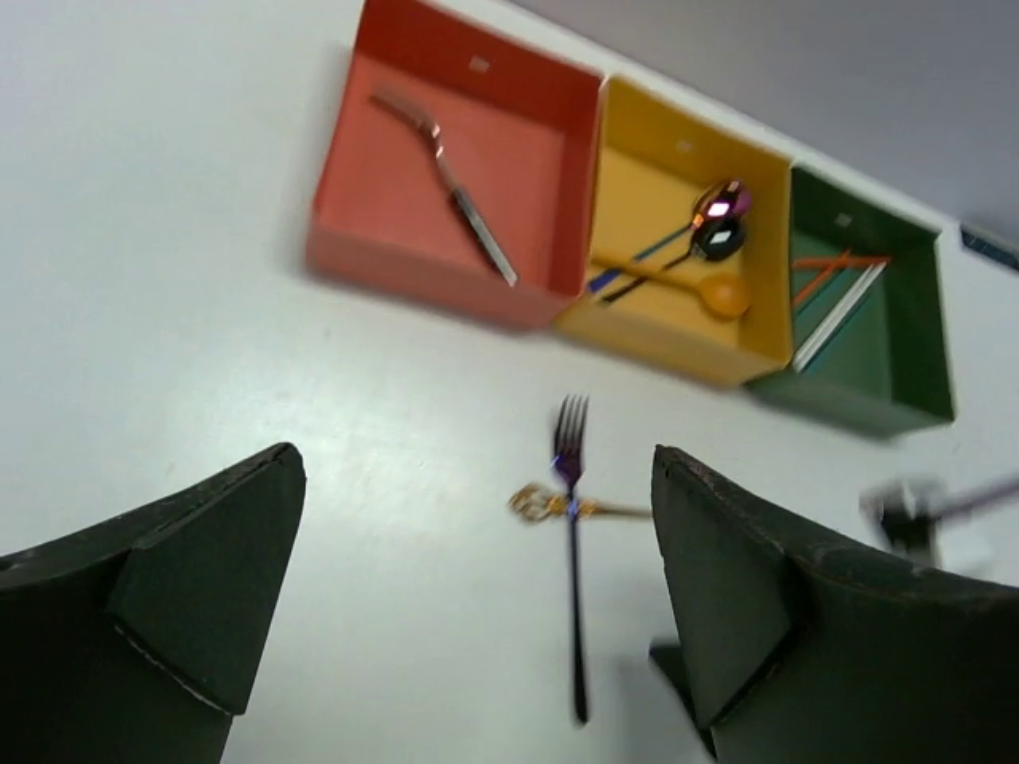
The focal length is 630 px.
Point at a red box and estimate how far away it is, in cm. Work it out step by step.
Position in the image: (515, 110)
Edges: (433, 304), (501, 37)
Span in pixels = √((501 - 433)² + (304 - 37)²) = 276 px
Physical span ≈ 20.8 cm
Depth = focal length × physical span / span in pixels = 630 × 20.8 / 276 = 47.5 cm
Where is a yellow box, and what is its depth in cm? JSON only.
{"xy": [659, 155], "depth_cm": 55.2}
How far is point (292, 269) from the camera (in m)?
0.414
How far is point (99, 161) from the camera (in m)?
0.388
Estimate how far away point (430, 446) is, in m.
0.415
